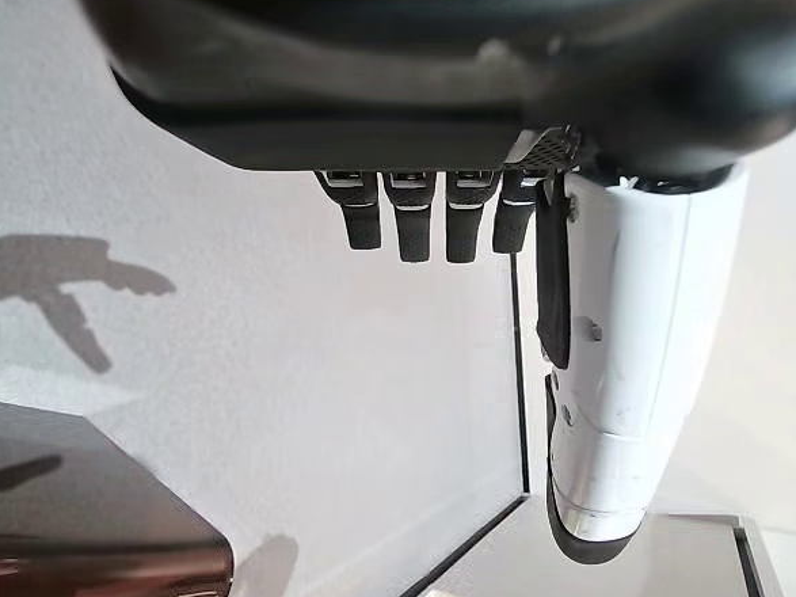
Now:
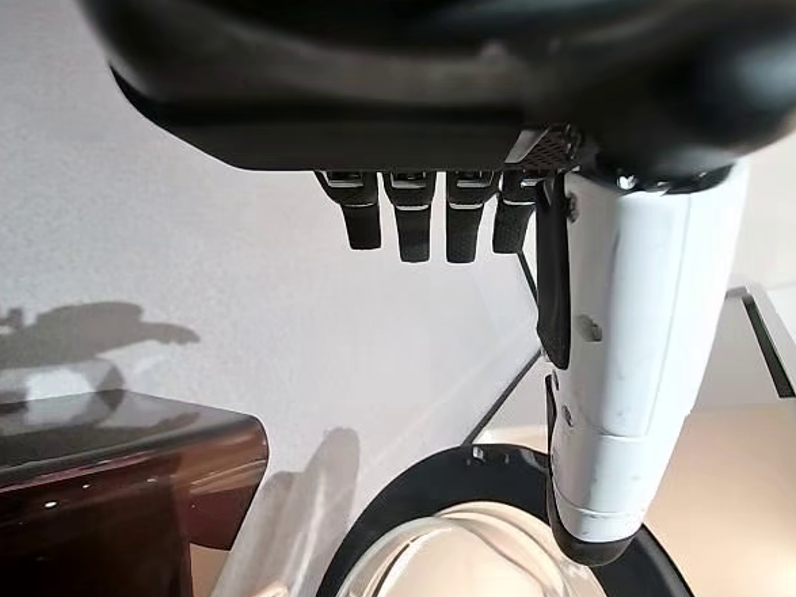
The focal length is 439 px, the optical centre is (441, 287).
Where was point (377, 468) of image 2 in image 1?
out of view
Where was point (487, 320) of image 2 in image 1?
[470, 459]
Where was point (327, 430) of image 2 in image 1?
[269, 534]
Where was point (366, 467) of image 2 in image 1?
[292, 595]
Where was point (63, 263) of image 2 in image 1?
[99, 267]
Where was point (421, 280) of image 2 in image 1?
[422, 394]
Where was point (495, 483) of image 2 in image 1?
out of view
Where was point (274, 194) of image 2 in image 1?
[323, 267]
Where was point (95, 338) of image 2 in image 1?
[89, 353]
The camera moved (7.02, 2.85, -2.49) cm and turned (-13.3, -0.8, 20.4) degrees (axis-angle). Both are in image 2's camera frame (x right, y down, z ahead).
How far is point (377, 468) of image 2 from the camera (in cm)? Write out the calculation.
Match in image 1: out of view, so can't triangulate
Estimated depth: about 86.6 cm
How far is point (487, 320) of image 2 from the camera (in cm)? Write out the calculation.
Match in image 1: (470, 459)
Lens distortion: small
With the camera's turn undone = (470, 459) rotated by (13.3, 0.8, -20.4) degrees = (512, 331)
Disparity in x = 512 - 487 = 25 px
Pixels from centre = 512 - 441 = 71 px
Depth = (focal length * move right - pixels from centre * move ahead) / disparity = (439 * 7.02 - 71 * (-2.49)) / 25 = (3081.78 - (-176.79)) / 25 = 3258.57 / 25 = 130.3 cm
